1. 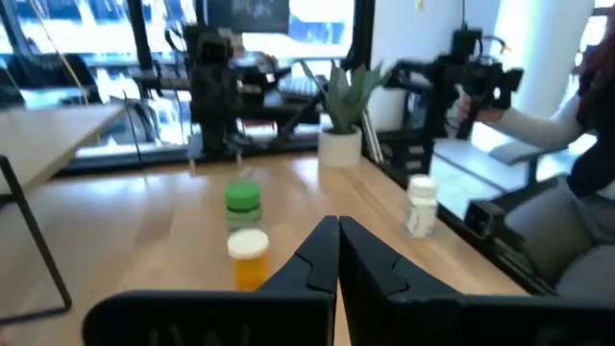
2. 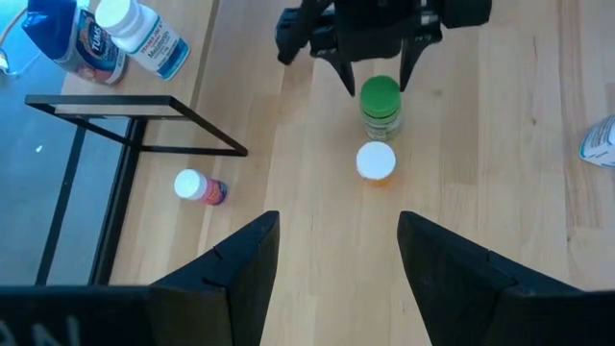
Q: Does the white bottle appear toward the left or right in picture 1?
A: right
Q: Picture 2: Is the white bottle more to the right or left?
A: left
